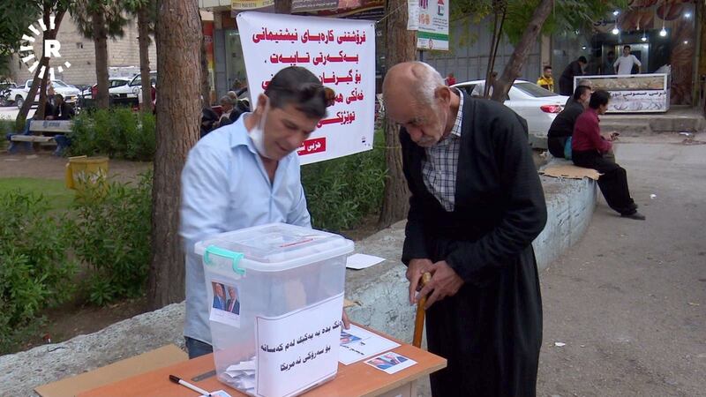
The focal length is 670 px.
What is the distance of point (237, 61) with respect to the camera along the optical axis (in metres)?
28.7

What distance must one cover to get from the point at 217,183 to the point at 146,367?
0.89 meters

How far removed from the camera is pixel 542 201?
2256mm

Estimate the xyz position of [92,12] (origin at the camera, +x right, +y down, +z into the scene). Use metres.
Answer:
(-5.52, -3.93, 14.15)

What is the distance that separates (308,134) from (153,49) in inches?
1947

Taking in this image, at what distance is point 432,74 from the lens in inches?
85.5

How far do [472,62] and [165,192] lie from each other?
2060 centimetres

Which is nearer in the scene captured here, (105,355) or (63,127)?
(105,355)

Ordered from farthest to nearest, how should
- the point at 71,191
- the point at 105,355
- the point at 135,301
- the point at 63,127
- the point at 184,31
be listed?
1. the point at 63,127
2. the point at 71,191
3. the point at 135,301
4. the point at 184,31
5. the point at 105,355

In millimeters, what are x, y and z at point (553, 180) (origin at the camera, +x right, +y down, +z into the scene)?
(2038, -184, 6785)

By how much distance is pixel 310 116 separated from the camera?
1853 mm

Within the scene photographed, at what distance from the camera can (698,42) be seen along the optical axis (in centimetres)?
1952

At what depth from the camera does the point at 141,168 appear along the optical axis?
12.5m

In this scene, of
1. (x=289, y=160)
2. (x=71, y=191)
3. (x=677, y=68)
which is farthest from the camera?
(x=677, y=68)

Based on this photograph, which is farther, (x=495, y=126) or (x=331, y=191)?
(x=331, y=191)

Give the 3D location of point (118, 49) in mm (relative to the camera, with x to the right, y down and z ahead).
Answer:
(-16357, -10381, 46656)

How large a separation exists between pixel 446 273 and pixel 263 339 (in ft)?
3.21

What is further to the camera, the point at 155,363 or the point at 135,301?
the point at 135,301

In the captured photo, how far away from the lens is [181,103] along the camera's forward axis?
4426 millimetres

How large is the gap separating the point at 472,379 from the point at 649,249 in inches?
185

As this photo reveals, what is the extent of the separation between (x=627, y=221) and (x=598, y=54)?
15958 millimetres

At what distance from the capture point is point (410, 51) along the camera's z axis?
5816 mm

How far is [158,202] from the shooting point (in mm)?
4551
